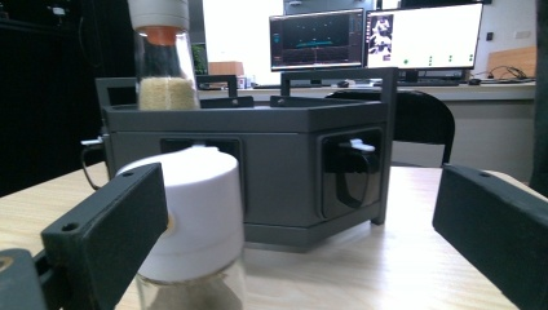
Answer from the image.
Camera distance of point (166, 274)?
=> About 13.9cm.
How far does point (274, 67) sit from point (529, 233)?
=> About 203.6cm.
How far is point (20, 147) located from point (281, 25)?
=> About 160.6cm.
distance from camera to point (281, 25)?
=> About 192.3cm.
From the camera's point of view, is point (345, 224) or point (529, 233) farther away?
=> Point (345, 224).
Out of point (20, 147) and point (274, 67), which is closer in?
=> Point (20, 147).
